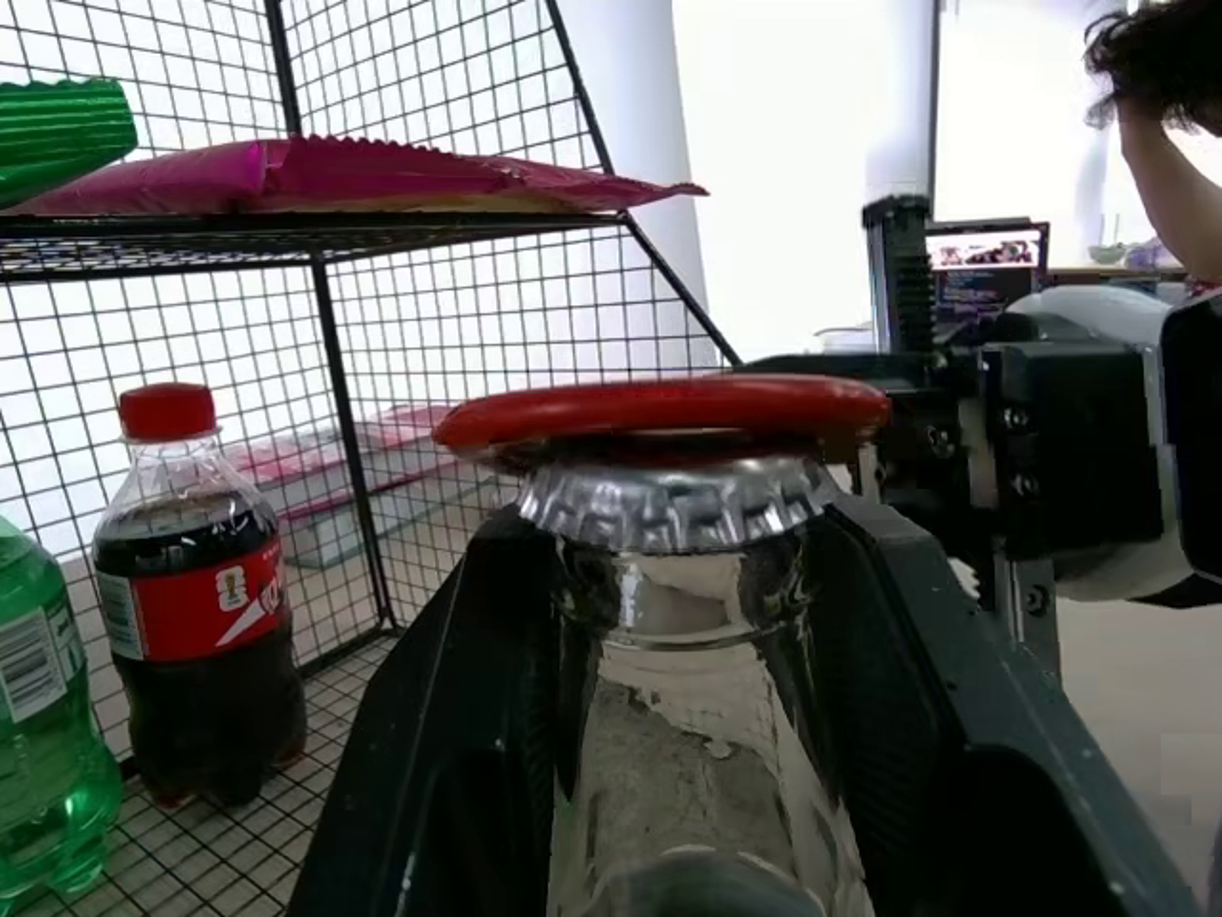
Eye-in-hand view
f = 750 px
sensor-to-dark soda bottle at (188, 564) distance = 26.9 centimetres.
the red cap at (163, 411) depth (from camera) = 25.4 centimetres.
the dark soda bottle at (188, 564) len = 16.1 centimetres.
